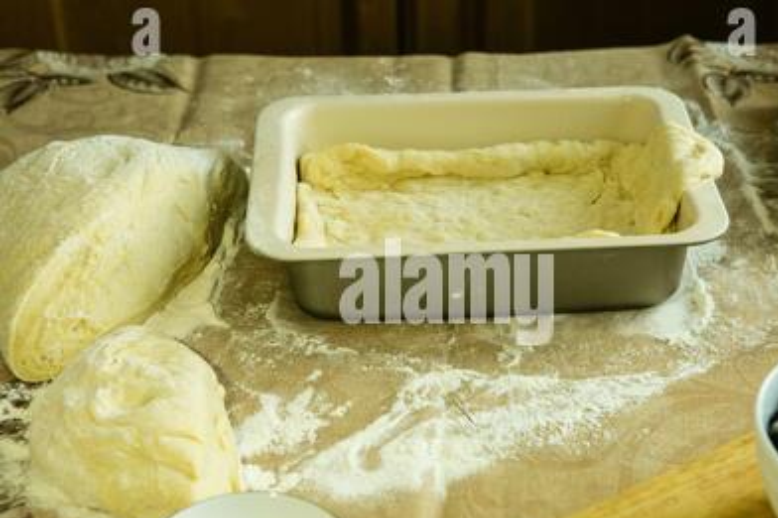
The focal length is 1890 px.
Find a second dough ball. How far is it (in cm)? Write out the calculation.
Location: (135, 429)
Opposite edges: (28, 417), (233, 439)
Size in pixels = √((233 − 28)² + (439 − 417)²) = 206 px
True size ≈ 10.6 cm
Depth = focal length × true size ÷ size in pixels = 1890 × 10.6 ÷ 206 = 97.3 cm
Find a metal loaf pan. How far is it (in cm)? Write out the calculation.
Location: (477, 128)
Opposite edges: (255, 167), (723, 207)
Size in pixels = √((723 − 255)² + (207 − 167)²) = 470 px
True size ≈ 29.9 cm
Depth = focal length × true size ÷ size in pixels = 1890 × 29.9 ÷ 470 = 120.2 cm
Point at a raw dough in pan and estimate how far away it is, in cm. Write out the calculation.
Location: (501, 189)
Opposite edges: (298, 205), (719, 173)
Size in pixels = √((719 − 298)² + (205 − 173)²) = 422 px
True size ≈ 26.6 cm
Depth = focal length × true size ÷ size in pixels = 1890 × 26.6 ÷ 422 = 119.1 cm
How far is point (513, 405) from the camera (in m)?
1.038
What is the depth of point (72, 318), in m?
1.082
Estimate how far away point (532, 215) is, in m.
1.178
